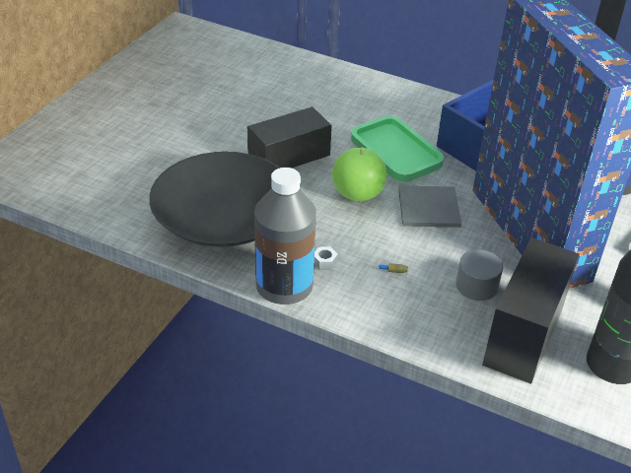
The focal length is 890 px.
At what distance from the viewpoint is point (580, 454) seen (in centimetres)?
167.1

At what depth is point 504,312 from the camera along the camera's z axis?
896 millimetres

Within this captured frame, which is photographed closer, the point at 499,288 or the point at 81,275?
the point at 499,288

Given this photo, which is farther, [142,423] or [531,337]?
[142,423]

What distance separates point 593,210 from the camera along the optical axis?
0.97 metres

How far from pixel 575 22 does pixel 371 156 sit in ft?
0.99

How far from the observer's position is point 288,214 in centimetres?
94.0

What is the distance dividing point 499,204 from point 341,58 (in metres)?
1.69

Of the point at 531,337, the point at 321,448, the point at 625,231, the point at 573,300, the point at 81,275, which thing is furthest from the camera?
the point at 321,448

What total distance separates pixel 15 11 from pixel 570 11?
27.75 inches

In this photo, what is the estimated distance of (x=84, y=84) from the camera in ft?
4.41

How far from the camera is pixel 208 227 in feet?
3.63

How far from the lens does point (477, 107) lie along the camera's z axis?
1263 mm

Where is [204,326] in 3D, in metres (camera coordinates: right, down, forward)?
(-0.233, 0.190, 1.888)

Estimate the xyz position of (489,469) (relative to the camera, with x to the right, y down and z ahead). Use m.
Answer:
(0.322, 0.432, 1.642)

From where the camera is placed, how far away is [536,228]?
1041 mm

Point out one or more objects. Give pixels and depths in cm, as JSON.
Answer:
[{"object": "box", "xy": [561, 130], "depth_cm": 95.0}, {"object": "cylinder", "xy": [479, 275], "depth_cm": 101.0}, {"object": "bowl", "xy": [212, 197], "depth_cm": 114.8}, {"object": "block", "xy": [529, 309], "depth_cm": 89.8}]

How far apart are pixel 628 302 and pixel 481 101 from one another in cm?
47.3
